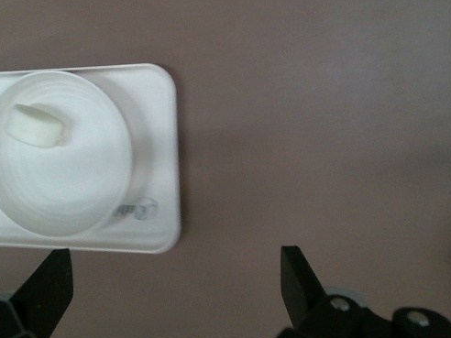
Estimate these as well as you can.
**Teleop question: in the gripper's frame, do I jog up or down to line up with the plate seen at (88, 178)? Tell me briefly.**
Move down.

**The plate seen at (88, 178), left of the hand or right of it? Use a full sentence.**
For alignment with the plate seen at (88, 178), the direction of travel is left.

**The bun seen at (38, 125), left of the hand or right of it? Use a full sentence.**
For alignment with the bun seen at (38, 125), the direction of travel is left.

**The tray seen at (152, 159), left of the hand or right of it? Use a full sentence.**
For alignment with the tray seen at (152, 159), the direction of travel is left.

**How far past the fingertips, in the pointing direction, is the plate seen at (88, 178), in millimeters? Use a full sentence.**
The gripper's remaining advance to be level with the plate seen at (88, 178) is 267 mm.

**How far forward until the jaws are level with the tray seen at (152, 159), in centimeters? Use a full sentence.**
Along the gripper's pointing direction, the tray seen at (152, 159) lies ahead of the fingertips by 25.3 cm.

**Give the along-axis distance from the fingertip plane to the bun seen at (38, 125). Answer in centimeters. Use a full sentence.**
The bun seen at (38, 125) lies ahead of the gripper tips, along the gripper axis, by 24.6 cm.

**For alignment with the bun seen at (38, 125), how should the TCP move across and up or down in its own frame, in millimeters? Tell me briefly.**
You'd move 172 mm left and 30 mm up.

